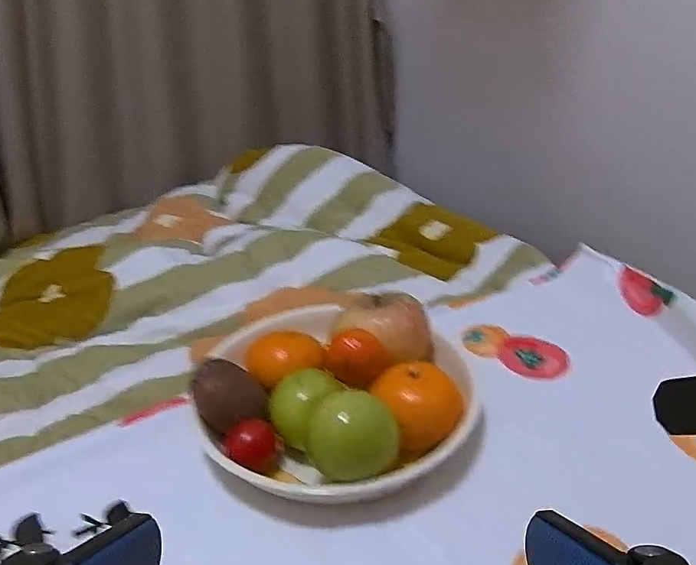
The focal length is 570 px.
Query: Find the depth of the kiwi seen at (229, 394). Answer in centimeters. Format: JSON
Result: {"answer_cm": 35.3}
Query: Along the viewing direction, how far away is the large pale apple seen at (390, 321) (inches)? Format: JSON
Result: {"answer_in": 15.4}
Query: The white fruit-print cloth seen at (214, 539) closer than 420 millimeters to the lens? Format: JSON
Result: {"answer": true}
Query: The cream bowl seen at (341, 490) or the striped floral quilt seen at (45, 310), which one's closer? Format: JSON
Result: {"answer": "cream bowl"}
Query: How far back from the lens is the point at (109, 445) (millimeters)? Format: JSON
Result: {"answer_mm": 387}
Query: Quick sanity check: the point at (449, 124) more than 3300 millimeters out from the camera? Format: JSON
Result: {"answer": false}
